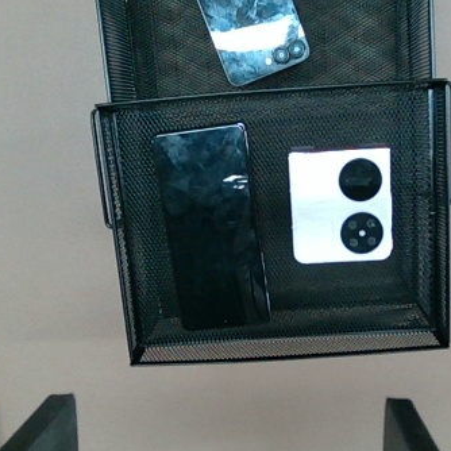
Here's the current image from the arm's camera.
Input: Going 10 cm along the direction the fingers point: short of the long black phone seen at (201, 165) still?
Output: Yes
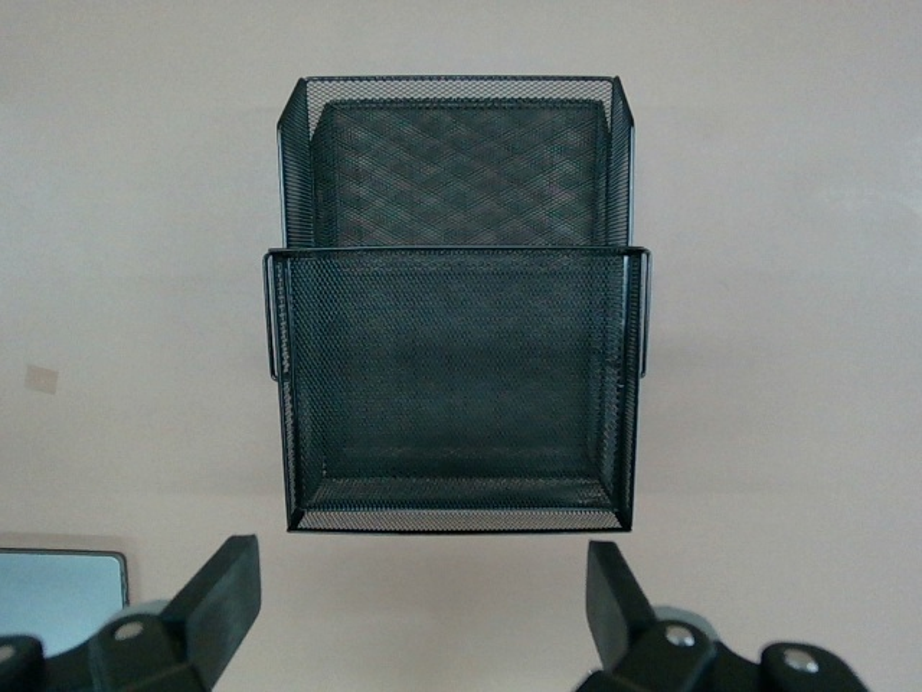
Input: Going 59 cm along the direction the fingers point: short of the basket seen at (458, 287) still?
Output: No
